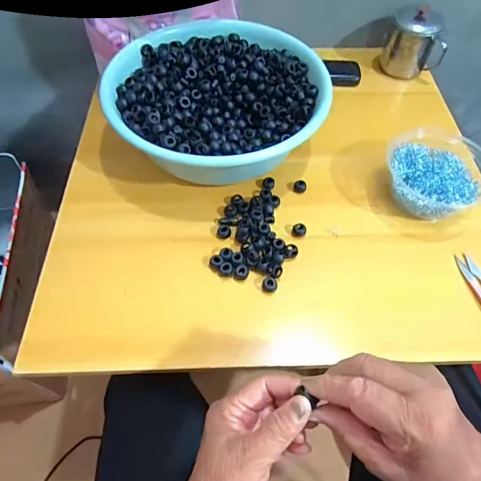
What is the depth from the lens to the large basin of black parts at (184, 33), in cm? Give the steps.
Edges: (99, 102), (331, 102)
Actual span across the view: about 32.9 cm
Apparent span = 331 - 99 = 232 px
Focal length: about 370 px
Distance from the camera = focal length * actual span / apparent span = 370 * 32.9 / 232 = 52.5 cm
